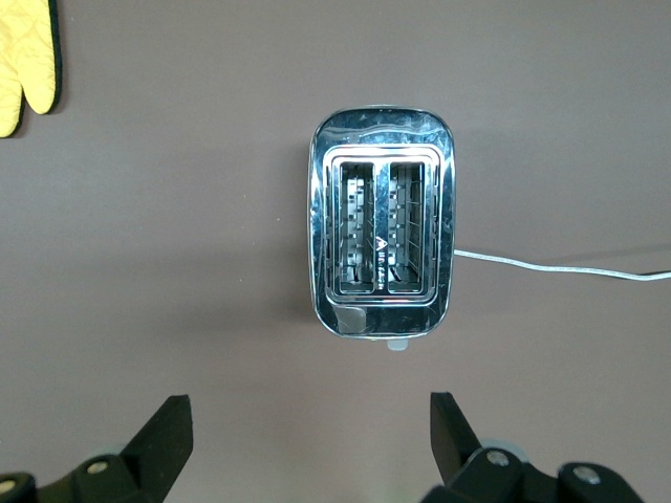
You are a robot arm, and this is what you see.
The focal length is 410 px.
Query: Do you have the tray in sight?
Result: no
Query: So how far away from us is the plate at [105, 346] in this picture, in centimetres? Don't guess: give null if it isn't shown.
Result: null
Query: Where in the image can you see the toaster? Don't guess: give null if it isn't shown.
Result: [384, 240]
